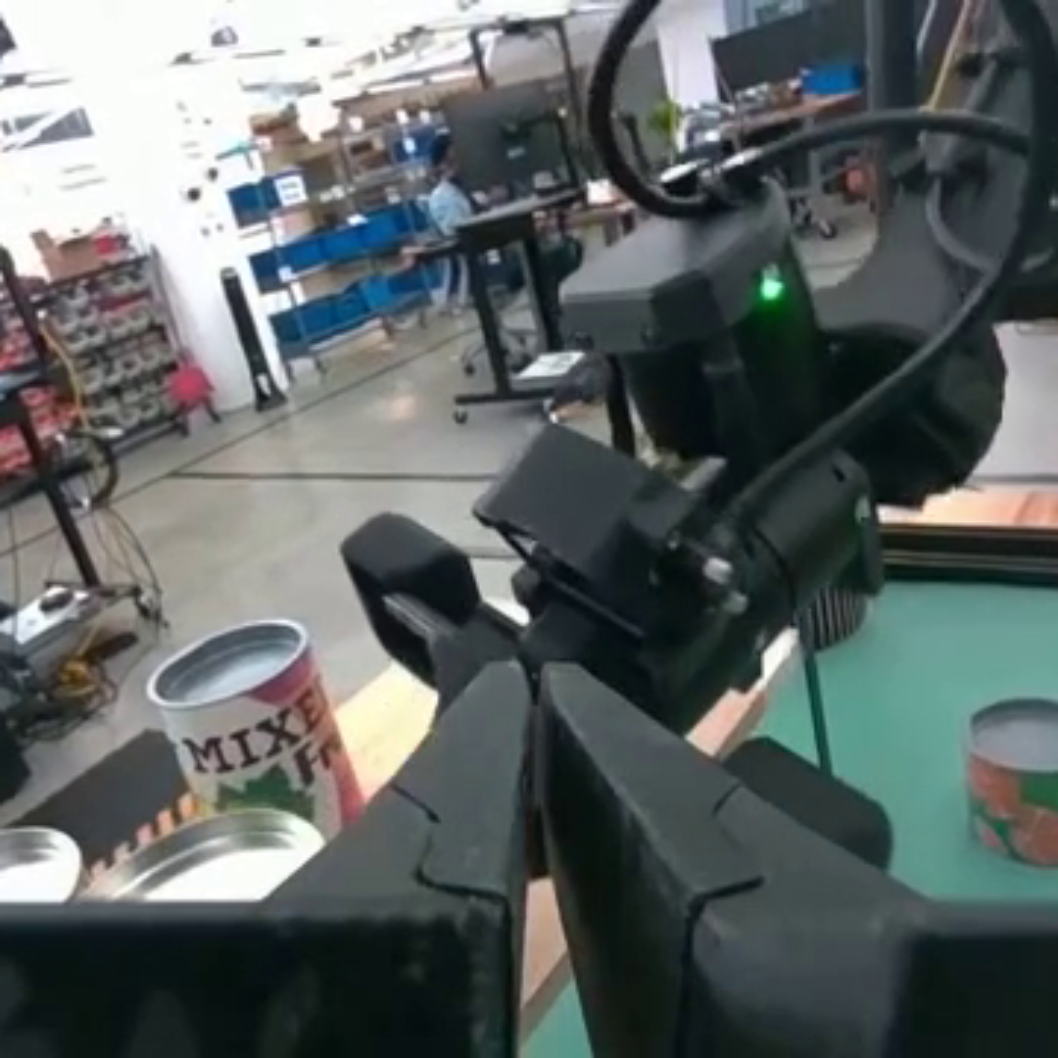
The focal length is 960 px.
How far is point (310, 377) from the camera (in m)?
6.295
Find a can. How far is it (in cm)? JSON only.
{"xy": [239, 692], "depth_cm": 34.1}
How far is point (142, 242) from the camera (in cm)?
560.0
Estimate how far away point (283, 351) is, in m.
6.033
